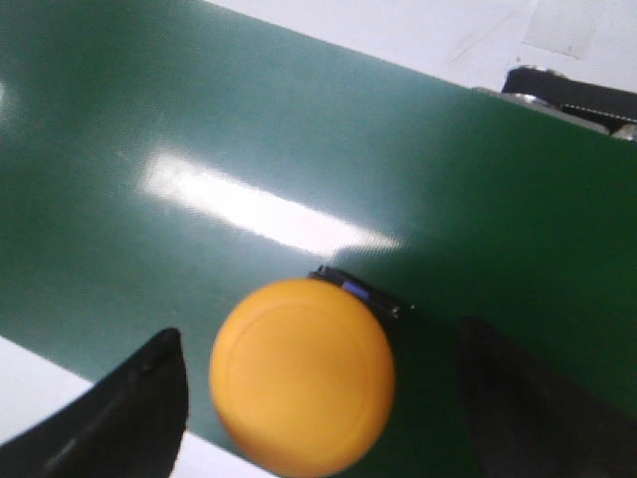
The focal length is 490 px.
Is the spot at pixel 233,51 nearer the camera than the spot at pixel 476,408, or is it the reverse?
spot at pixel 476,408

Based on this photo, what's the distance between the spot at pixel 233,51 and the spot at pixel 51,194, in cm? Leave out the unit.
9.1

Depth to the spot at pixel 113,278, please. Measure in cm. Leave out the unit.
18.8

